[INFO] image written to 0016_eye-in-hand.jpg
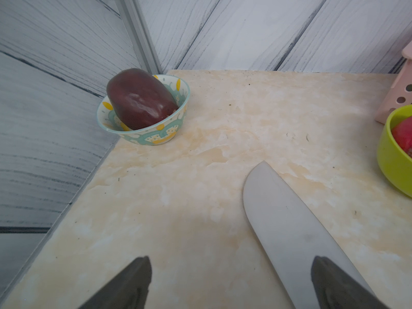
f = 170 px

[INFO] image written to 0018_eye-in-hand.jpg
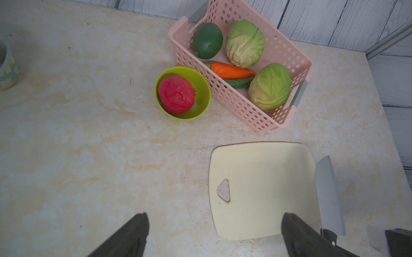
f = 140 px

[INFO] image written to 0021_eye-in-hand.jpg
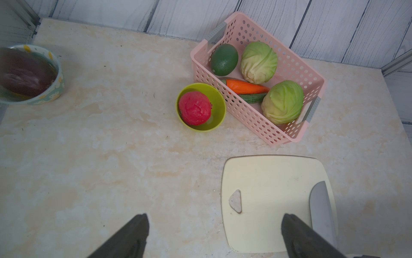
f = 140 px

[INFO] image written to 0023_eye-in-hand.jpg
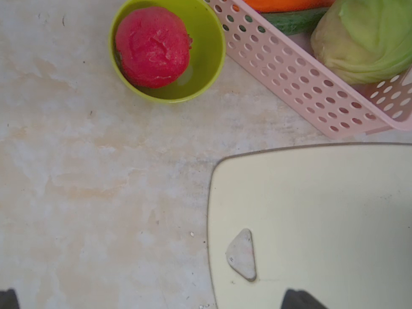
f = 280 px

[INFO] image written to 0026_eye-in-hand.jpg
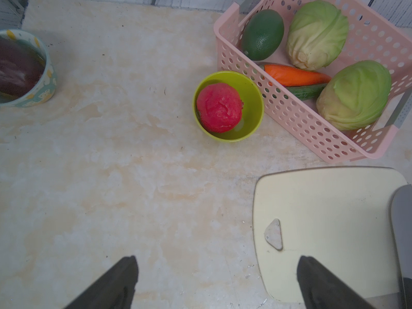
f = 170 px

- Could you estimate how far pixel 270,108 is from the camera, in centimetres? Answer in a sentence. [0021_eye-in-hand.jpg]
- From where the picture was taken, pixel 270,108 is about 33.3 cm away.
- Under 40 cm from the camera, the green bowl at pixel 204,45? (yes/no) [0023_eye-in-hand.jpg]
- yes
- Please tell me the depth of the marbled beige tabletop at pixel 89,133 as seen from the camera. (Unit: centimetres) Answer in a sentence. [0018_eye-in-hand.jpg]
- The estimated depth of the marbled beige tabletop at pixel 89,133 from the camera is 27.6 cm.
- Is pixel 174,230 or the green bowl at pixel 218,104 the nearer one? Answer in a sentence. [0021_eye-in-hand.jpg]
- Comparing pixel 174,230 with the green bowl at pixel 218,104, the nearer to the camera is pixel 174,230.
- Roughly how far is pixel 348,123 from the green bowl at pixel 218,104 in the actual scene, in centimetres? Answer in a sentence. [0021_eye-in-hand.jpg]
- The vector from pixel 348,123 to the green bowl at pixel 218,104 has a length of 41.9 cm.
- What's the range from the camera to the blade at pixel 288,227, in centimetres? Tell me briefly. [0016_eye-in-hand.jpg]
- The blade at pixel 288,227 sits 16.0 cm from the camera.
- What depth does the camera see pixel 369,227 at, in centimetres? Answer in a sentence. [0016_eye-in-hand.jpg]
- From where the picture was taken, pixel 369,227 is about 14.7 cm away.
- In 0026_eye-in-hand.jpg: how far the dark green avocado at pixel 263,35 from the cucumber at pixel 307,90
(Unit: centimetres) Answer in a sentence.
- As the crow flies, the dark green avocado at pixel 263,35 to the cucumber at pixel 307,90 is 11.7 cm.
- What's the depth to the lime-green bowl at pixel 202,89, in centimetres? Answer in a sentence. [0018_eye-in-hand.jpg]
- The camera sees the lime-green bowl at pixel 202,89 at a depth of 31.4 cm.
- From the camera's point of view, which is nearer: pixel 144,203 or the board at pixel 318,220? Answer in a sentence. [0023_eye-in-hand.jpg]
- Of pixel 144,203 and the board at pixel 318,220, the one in front from the camera's view is pixel 144,203.
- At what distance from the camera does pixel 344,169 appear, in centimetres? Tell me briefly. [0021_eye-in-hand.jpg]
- The depth of pixel 344,169 is 39.6 cm.
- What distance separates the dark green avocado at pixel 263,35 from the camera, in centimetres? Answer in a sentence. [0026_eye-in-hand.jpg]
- In camera coordinates, the dark green avocado at pixel 263,35 has a depth of 29.5 cm.
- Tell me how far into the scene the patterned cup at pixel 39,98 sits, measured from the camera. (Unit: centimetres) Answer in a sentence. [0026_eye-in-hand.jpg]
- The patterned cup at pixel 39,98 lies at roughly 28.7 cm from the camera.
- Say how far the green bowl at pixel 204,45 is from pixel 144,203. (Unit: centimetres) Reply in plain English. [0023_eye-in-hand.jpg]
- Straight-line distance, the green bowl at pixel 204,45 to pixel 144,203: 16.1 cm.
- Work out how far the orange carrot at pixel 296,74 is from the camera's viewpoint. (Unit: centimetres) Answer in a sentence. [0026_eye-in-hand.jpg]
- The estimated depth of the orange carrot at pixel 296,74 from the camera is 30.0 cm.
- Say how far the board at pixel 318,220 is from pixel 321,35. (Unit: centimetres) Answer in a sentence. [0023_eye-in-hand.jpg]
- Measured point to point, the board at pixel 318,220 and pixel 321,35 are 17.5 cm apart.
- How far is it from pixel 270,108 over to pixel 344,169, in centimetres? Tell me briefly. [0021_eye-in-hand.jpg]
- The straight-line distance between pixel 270,108 and pixel 344,169 is 27.7 cm.
